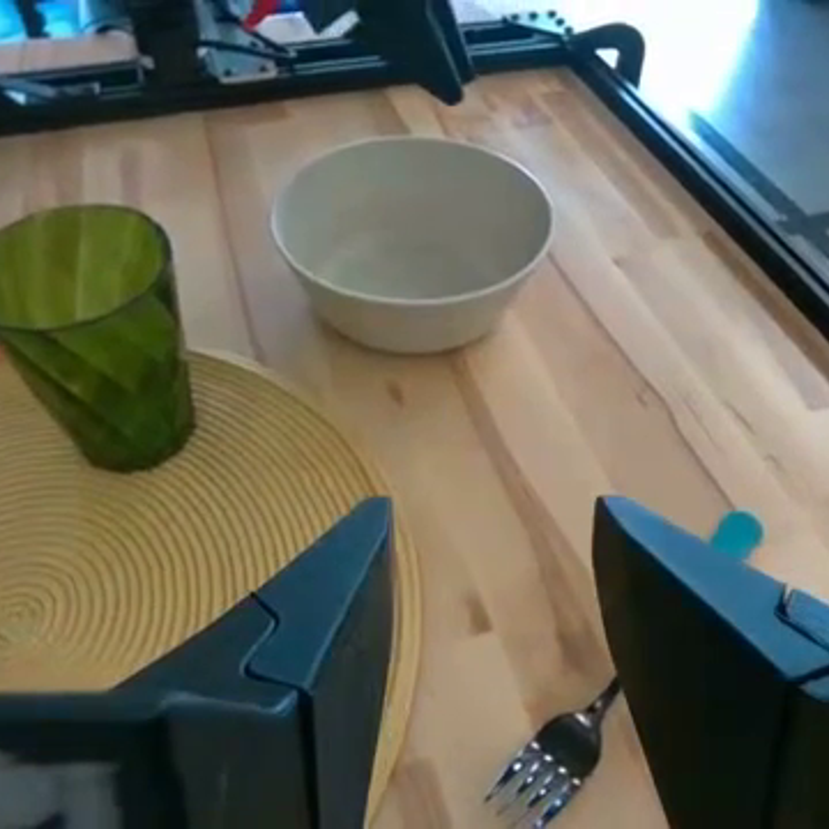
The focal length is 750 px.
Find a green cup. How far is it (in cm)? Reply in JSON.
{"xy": [65, 288], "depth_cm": 36.9}
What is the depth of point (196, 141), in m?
0.610
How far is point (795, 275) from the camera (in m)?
0.491
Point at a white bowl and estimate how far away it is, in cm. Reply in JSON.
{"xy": [413, 217], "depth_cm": 51.7}
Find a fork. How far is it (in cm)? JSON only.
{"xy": [542, 779], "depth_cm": 30.0}
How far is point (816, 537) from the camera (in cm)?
37.9
